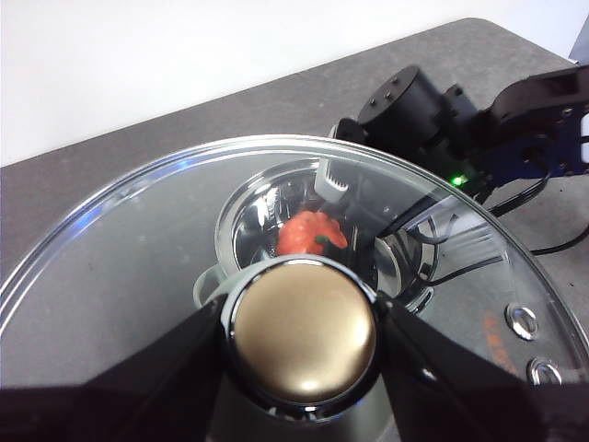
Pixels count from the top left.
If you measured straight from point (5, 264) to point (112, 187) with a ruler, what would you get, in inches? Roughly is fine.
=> 22 inches.
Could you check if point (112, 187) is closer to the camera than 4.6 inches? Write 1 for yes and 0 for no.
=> 0
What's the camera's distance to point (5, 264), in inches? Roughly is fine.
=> 24 inches.
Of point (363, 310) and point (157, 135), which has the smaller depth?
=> Point (363, 310).
